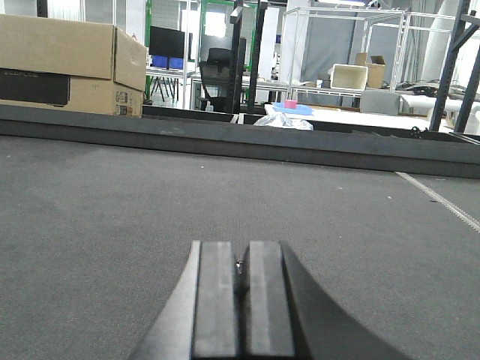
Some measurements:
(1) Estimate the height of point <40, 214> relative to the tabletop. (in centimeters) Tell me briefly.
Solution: It's 0.0 centimeters up.
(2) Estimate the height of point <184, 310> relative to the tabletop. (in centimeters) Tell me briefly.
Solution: Its height is 18.6 centimeters.
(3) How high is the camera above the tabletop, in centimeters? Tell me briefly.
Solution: The camera is at 24.4 centimeters.
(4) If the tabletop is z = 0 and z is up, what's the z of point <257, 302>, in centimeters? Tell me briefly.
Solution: Its height is 18.9 centimeters.
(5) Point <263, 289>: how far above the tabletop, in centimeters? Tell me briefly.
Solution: Its height is 19.0 centimeters.
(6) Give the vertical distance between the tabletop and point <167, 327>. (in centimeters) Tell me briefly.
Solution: Its height is 18.6 centimeters.
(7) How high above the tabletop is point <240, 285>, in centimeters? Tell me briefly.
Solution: It's 18.9 centimeters up.
